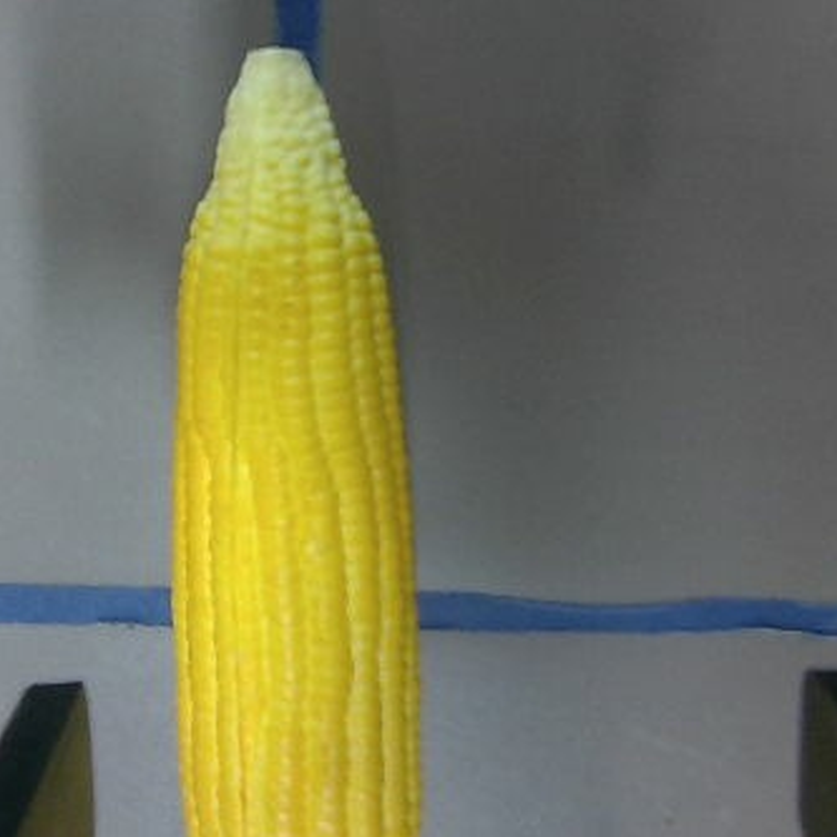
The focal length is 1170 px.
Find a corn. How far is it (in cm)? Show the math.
Location: (292, 549)
Opposite edges: (176, 471), (405, 463)
Size in pixels = sqrt((405 - 176)**2 + (471 - 463)**2) = 229 px
Actual size ~ 4.5 cm
Distance from the camera = focal length * actual size / size in pixels = 1170 * 4.5 / 229 = 23.0 cm
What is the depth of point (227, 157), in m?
0.225
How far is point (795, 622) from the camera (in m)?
0.282
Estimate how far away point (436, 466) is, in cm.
27.0
